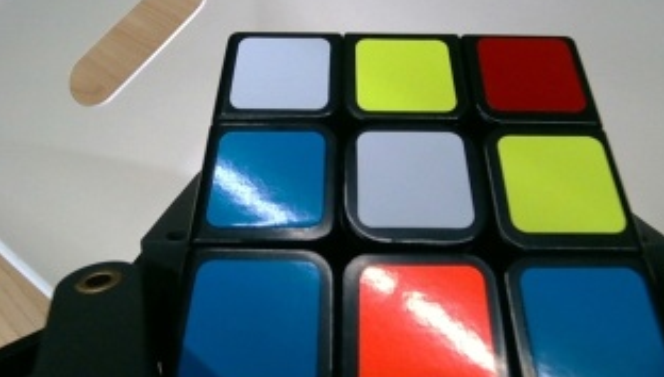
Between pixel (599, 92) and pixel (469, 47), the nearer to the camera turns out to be pixel (469, 47).
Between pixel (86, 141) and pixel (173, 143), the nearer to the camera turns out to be pixel (86, 141).
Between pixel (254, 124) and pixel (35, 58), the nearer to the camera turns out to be pixel (254, 124).
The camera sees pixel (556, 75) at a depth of 0.064 m.
